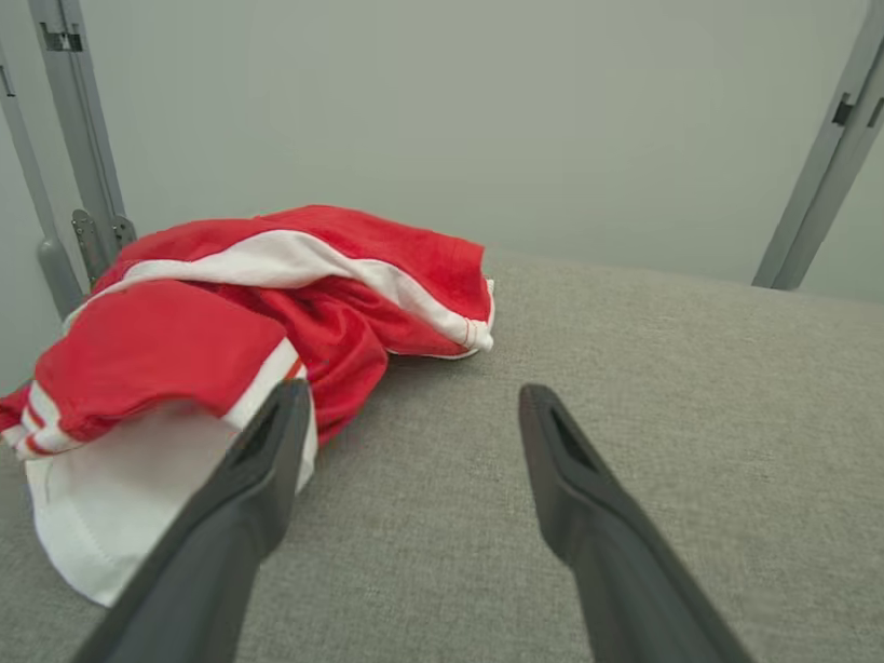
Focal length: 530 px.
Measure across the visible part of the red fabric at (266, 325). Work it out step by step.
Actual size ≈ 20.6 cm
Edges: (63, 335), (489, 316)
Size in pixels = √((489 − 63)² + (335 − 316)²) = 426 px
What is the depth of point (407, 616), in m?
0.192
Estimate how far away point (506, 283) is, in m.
0.401
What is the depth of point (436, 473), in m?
0.242
